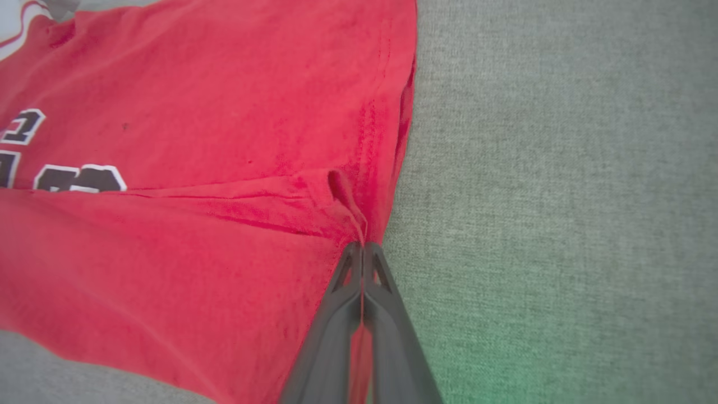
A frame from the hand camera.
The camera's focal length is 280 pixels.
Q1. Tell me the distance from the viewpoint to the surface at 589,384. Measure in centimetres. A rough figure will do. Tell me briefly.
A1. The surface at 589,384 has a depth from the camera of 9 cm.

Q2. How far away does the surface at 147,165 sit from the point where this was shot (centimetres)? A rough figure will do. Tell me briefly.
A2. From the lens, the surface at 147,165 is about 15 cm away.

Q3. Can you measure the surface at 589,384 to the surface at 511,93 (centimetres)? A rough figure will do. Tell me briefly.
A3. The estimated distance from the surface at 511,93 to the surface at 589,384 is 12 cm.

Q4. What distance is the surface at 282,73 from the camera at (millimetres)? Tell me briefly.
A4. From the lens, the surface at 282,73 is about 142 mm away.

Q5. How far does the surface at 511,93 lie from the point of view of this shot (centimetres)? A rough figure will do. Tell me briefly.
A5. Relative to the camera, the surface at 511,93 sits at a depth of 12 cm.

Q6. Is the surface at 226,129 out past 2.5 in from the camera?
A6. yes

